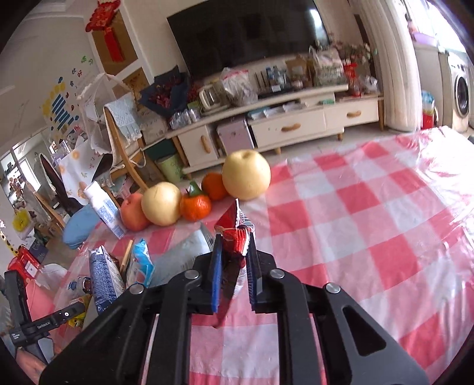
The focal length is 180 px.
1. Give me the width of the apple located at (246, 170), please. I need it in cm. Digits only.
7.7
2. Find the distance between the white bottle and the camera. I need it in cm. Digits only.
30.0
